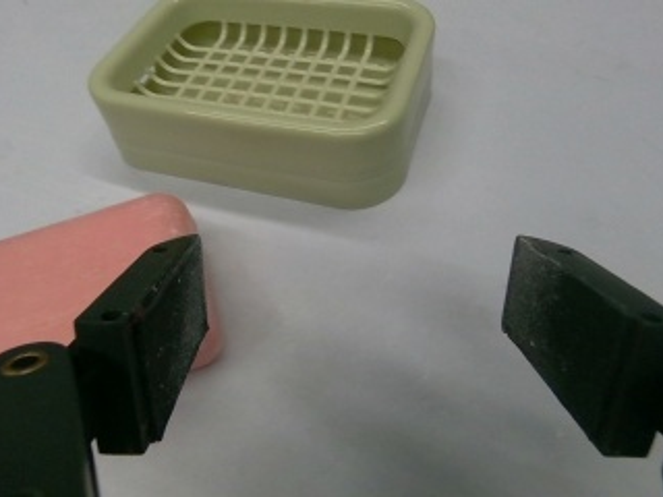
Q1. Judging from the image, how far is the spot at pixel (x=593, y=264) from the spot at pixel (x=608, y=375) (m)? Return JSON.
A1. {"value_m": 0.022}

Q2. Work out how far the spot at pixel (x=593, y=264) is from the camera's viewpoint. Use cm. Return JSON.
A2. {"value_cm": 8.4}

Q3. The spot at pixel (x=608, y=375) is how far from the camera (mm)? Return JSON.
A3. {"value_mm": 71}

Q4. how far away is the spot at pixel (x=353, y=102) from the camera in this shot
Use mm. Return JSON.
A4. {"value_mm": 174}

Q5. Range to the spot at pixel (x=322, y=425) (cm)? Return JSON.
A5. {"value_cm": 12.2}

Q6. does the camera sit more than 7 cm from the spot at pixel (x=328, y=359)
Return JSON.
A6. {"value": true}

